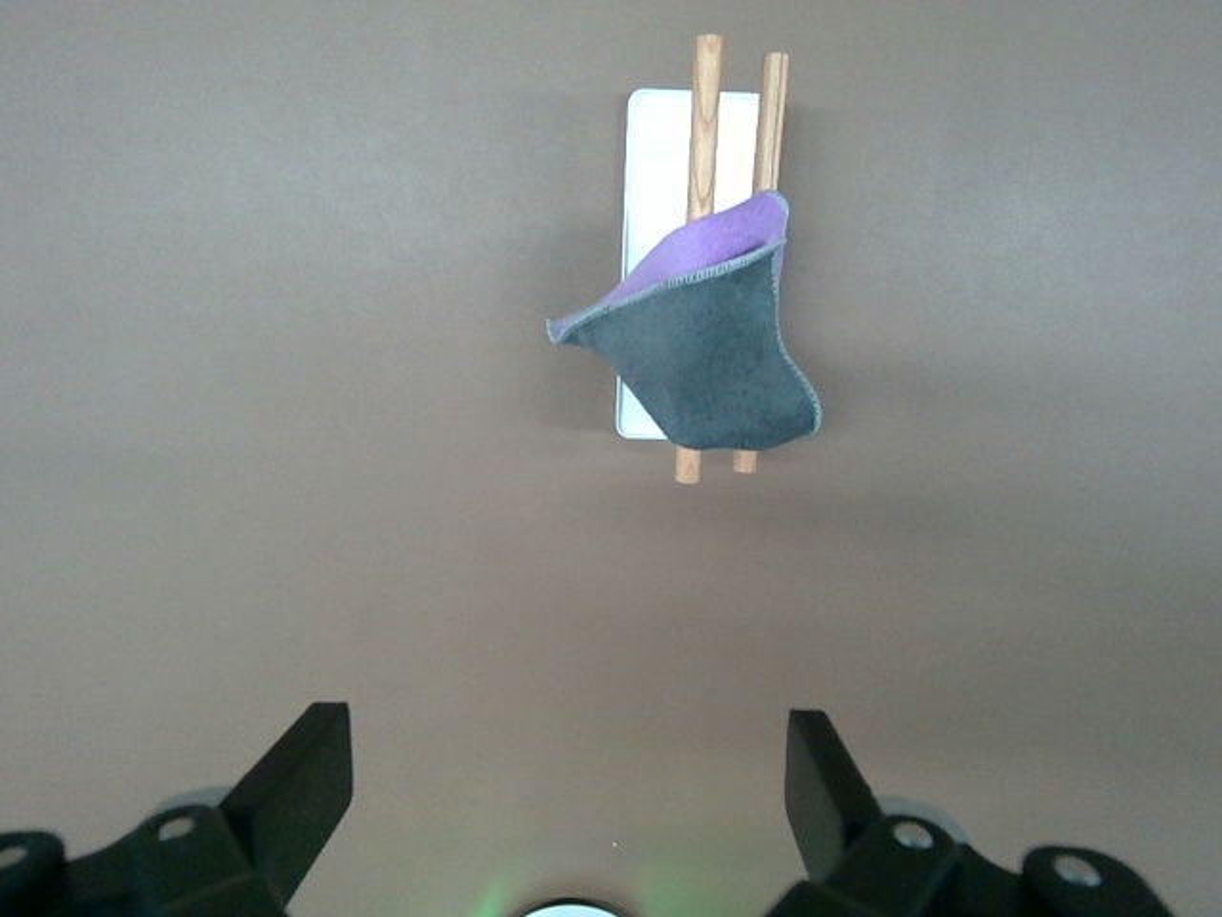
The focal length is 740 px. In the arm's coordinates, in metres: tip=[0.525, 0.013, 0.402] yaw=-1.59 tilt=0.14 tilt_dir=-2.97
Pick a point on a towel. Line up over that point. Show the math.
Towel: at (716, 354)
Where the gripper would land: (588, 430)
Offset right in the picture ~ 0.076 m
Offset up in the picture ~ 0.064 m
Picture right, in the arm's axes = (cos(yaw), sin(yaw)) = (cos(-1.59), sin(-1.59)) = (-0.019, -1.000)
Picture up, in the arm's axes = (-sin(yaw), cos(yaw)) = (1.000, -0.019)
Move = offset right * picture right + offset up * picture up = 0.076 * (-0.019, -1.000) + 0.064 * (1.000, -0.019) = (0.063, -0.077) m
New position = tip + move = (0.525, 0.013) + (0.063, -0.077) = (0.588, -0.064) m
Distance to move = sqrt(0.063**2 + (-0.077)**2) = 0.099 m
Lined up to begin with (within 0.02 m)? 0.099 >= 0.02, so no
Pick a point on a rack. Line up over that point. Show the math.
Rack: at (655, 144)
Where the gripper would land: (588, 430)
Offset right in the picture ~ 0.051 m
Offset up in the picture ~ 0.199 m
Picture right, in the arm's axes = (cos(yaw), sin(yaw)) = (cos(-1.59), sin(-1.59)) = (-0.019, -1.000)
Picture up, in the arm's axes = (-sin(yaw), cos(yaw)) = (1.000, -0.019)
Move = offset right * picture right + offset up * picture up = 0.051 * (-0.019, -1.000) + 0.199 * (1.000, -0.019) = (0.198, -0.055) m
New position = tip + move = (0.525, 0.013) + (0.198, -0.055) = (0.723, -0.042) m
Distance to move = sqrt(0.198**2 + (-0.055)**2) = 0.205 m
Lined up to begin with (within 0.02 m)? 0.205 >= 0.02, so no
